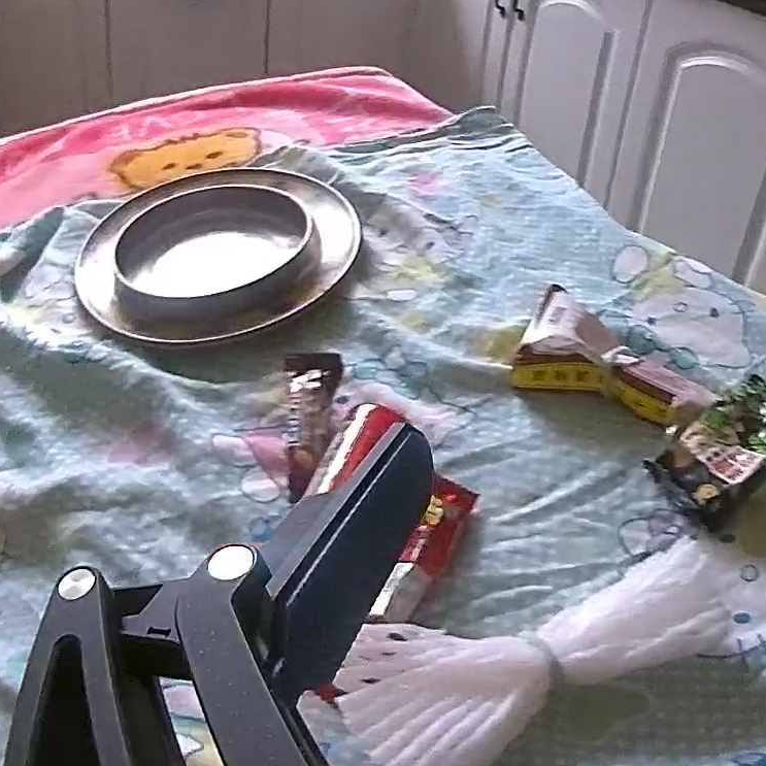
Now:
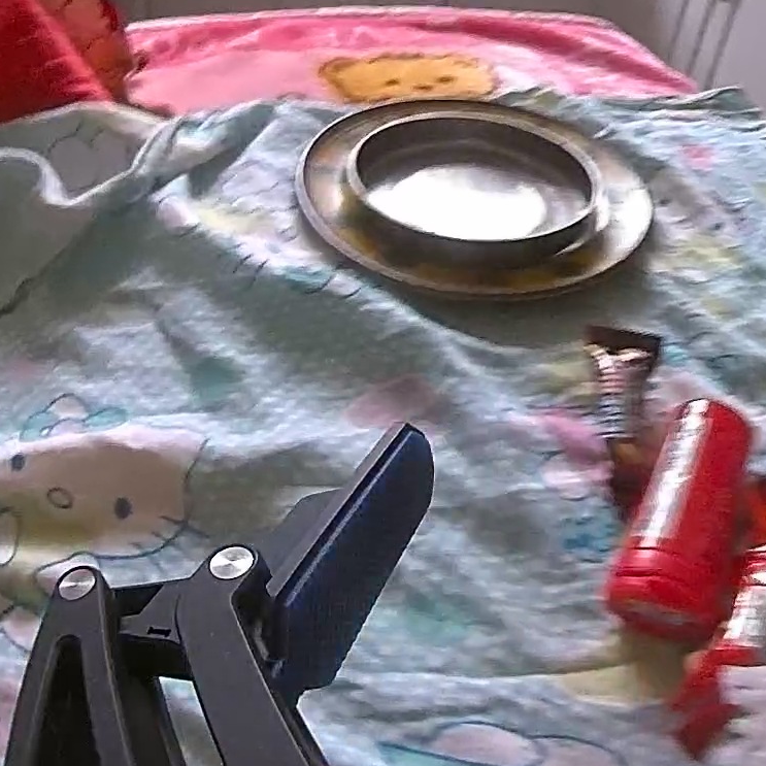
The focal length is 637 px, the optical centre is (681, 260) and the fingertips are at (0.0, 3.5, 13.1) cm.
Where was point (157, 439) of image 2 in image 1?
out of view
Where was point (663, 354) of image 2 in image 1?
[350, 370]
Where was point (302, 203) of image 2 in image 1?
[79, 290]
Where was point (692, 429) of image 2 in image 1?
[350, 432]
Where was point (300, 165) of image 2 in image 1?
[78, 258]
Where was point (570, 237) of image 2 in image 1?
[280, 279]
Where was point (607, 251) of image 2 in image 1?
[315, 286]
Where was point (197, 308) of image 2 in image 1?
[6, 389]
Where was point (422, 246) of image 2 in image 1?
[162, 309]
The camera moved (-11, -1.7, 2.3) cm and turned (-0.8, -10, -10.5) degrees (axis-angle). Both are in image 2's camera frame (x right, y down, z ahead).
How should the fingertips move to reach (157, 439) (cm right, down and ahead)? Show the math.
Match in image 1: out of view, so can't triangulate
Depth by eye ≈ 15.5 cm
Right of the camera ≈ -17.9 cm
Down from the camera ≈ 6.1 cm
From the fingertips = (right, down, depth) - fingertips = (-17.9, 6.1, 15.5) - (0.0, 3.5, 13.1) = (-17.9, 2.6, 2.4) cm
Between the fingers? no
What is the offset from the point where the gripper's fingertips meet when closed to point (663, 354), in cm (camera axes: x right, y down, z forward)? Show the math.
Match in image 1: (350, 370)
Lens distortion: too large to triangulate
Depth by eye ≈ 28.7 cm
Right of the camera = (x - centre x) * depth / focal length = (663 - 681) * 28.7 / 637 = -0.8 cm
Down from the camera = (y - centre y) * depth / focal length = (354 - 260) * 28.7 / 637 = 4.2 cm
From the fingertips = (right, down, depth) - fingertips = (-0.8, 4.2, 28.7) - (0.0, 3.5, 13.1) = (-0.8, 0.7, 15.6) cm
Between the fingers? no
